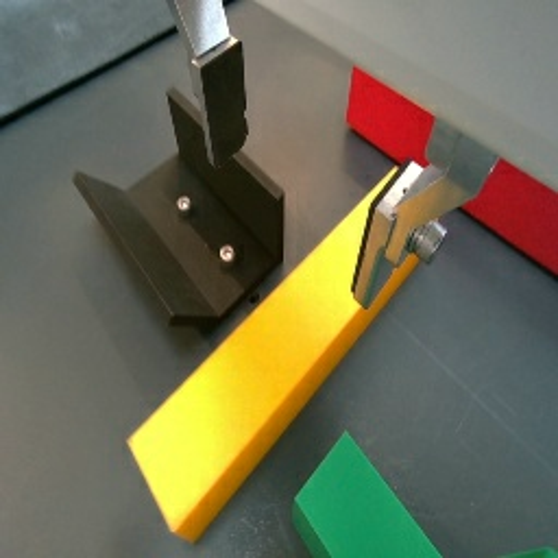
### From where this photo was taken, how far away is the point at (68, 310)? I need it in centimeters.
Approximately 22.6 cm.

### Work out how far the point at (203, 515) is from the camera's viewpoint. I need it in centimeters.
Approximately 15.3 cm.

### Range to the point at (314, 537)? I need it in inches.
Approximately 5.2 in.

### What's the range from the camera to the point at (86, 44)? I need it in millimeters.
Approximately 345 mm.

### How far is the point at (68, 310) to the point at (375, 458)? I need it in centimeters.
Approximately 20.5 cm.

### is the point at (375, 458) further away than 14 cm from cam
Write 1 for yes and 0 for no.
1

